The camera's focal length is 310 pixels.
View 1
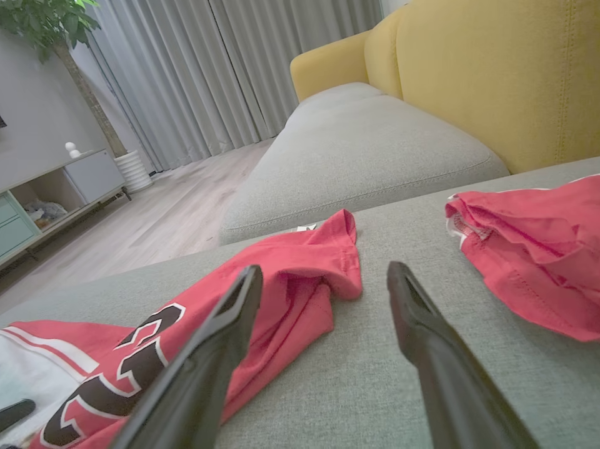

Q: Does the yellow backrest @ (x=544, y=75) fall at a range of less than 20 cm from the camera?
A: no
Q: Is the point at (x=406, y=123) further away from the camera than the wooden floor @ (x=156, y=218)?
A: no
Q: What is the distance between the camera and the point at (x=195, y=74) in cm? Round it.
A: That's 340 cm.
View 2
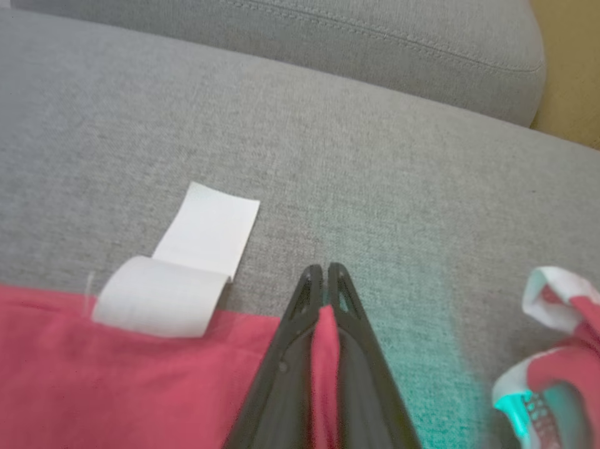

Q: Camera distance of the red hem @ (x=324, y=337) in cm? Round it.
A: Looks like 7 cm.
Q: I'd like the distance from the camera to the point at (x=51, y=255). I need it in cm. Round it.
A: 10 cm from the camera.
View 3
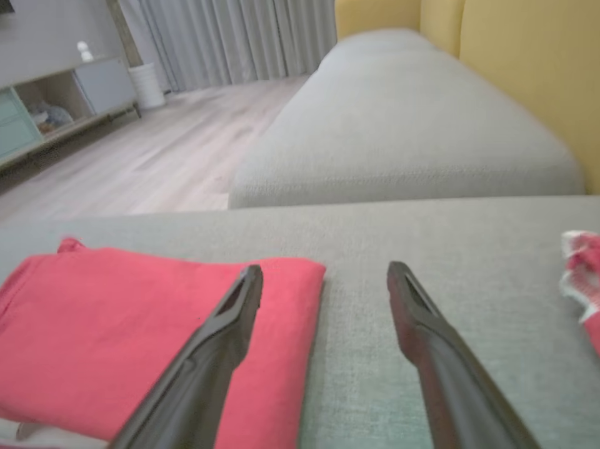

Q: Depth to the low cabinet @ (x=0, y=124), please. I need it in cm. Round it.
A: 173 cm.
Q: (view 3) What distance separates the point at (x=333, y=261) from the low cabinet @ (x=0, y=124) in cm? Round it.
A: 228 cm
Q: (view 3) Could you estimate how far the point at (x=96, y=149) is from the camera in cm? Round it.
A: It's 216 cm away.
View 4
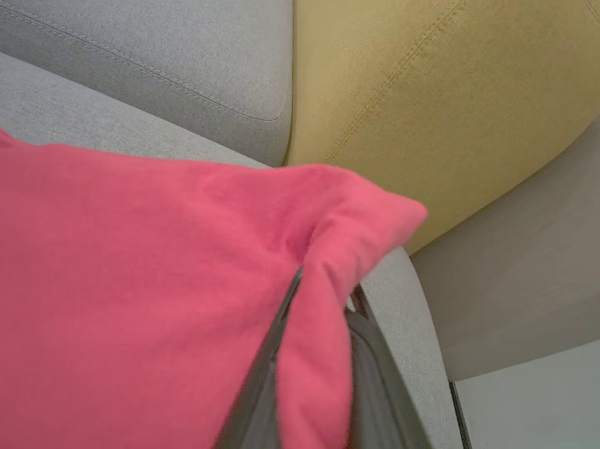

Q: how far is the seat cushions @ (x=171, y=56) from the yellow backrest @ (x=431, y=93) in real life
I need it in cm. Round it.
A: About 32 cm, straight-line.
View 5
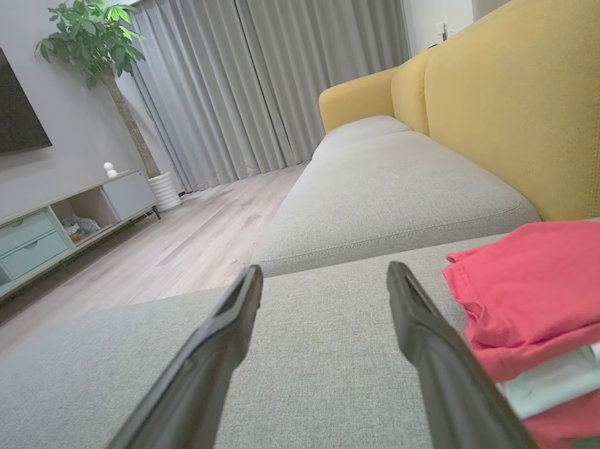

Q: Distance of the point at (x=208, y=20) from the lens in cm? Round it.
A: Looks like 330 cm.
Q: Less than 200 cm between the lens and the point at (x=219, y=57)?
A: no
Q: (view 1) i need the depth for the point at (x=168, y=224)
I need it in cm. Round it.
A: It's about 190 cm away.
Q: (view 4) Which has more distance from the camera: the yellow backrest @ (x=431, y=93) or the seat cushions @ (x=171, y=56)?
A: The seat cushions, it's more distant.
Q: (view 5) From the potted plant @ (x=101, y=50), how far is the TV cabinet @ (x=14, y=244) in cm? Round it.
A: Looks like 183 cm.
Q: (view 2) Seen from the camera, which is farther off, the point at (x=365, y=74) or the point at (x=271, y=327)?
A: The point at (x=365, y=74) is further away.
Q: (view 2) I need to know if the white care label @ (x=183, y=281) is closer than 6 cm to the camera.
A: no
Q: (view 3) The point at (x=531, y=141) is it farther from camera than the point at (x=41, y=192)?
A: no
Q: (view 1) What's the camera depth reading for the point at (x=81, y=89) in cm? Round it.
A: Depth: 285 cm.
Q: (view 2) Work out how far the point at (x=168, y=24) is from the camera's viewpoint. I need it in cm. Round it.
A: 28 cm from the camera.
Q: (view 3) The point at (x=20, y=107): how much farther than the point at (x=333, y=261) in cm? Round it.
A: The point at (x=20, y=107) sits 159 cm further back.
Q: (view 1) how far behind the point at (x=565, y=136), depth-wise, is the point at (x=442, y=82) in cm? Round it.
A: Roughly 40 cm farther from the camera.
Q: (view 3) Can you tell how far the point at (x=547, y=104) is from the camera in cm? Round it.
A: Around 55 cm.
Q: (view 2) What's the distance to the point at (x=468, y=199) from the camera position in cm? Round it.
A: About 14 cm.
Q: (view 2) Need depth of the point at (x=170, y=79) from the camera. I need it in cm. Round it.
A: Its depth is about 15 cm.
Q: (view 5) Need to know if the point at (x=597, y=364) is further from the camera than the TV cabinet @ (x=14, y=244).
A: no
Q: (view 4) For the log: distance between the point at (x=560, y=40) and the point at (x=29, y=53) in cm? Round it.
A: They're about 55 cm apart.
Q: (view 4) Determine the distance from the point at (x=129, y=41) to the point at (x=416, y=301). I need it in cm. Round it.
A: Looks like 46 cm.
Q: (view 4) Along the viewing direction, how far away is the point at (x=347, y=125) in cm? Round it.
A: That's 40 cm.
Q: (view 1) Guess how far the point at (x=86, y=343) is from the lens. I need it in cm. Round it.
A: Estimated at 26 cm.
